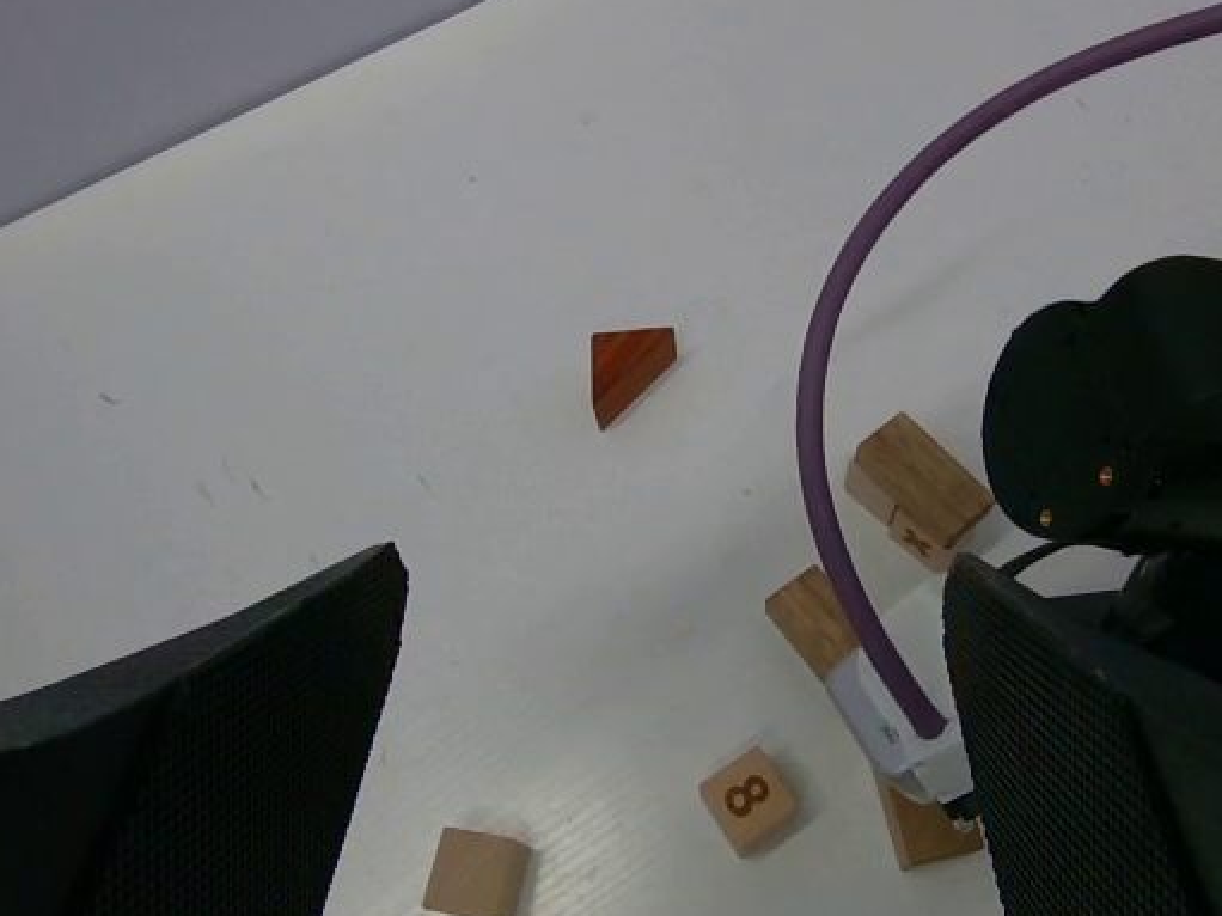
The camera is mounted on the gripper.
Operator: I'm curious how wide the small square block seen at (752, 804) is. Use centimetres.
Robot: About 3.1 centimetres, judging by the image.
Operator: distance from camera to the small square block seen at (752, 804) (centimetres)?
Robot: It's 36.9 centimetres away.
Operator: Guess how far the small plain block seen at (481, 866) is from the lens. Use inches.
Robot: Around 14.3 inches.
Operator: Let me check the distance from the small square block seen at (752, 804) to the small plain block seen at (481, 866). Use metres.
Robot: Around 0.108 metres, point to point.
